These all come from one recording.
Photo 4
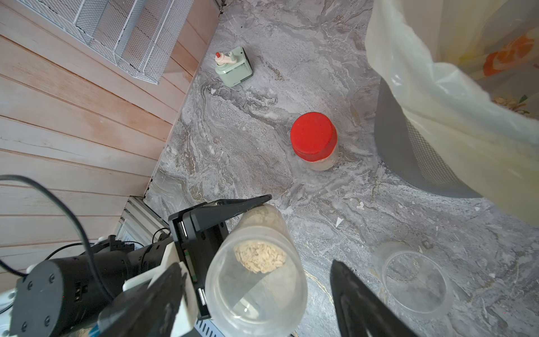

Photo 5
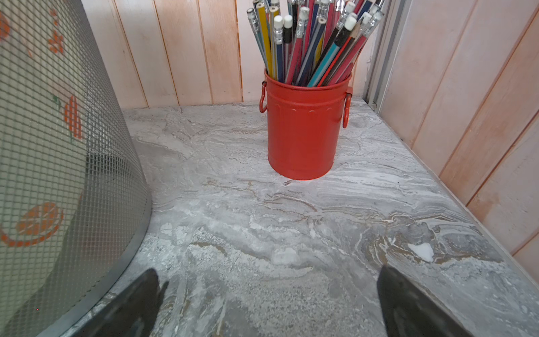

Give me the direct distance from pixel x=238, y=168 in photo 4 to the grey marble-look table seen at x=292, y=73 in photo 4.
26.3 centimeters
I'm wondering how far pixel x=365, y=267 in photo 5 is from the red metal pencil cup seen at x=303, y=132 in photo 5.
13.7 centimeters
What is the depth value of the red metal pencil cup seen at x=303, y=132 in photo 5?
24.8 centimeters
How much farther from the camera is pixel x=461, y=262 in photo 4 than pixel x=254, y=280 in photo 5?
8.0 centimeters
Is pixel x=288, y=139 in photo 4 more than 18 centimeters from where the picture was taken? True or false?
true
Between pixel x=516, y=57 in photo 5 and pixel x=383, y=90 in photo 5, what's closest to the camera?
pixel x=516, y=57 in photo 5
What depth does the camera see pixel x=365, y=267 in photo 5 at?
21.3 centimeters
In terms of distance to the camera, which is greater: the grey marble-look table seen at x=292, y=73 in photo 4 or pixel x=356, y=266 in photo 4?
the grey marble-look table seen at x=292, y=73 in photo 4
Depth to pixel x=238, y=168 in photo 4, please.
48.8 centimeters
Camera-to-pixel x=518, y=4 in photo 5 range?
22.5 centimeters
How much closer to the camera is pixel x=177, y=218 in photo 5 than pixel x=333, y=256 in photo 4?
10.5 centimeters
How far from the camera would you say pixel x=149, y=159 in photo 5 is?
32.8 centimeters
